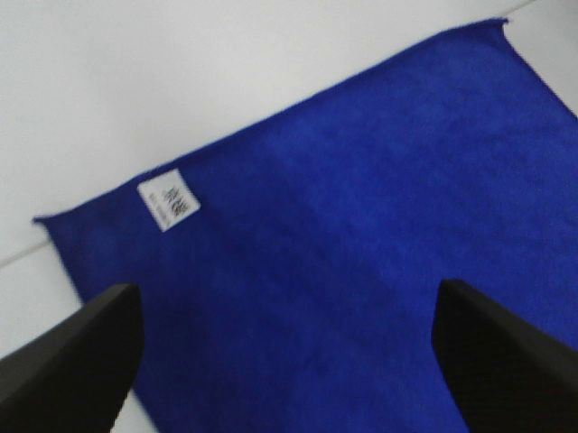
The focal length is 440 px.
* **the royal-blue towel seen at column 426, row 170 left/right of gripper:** Right.
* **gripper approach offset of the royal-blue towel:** 6.9 inches.
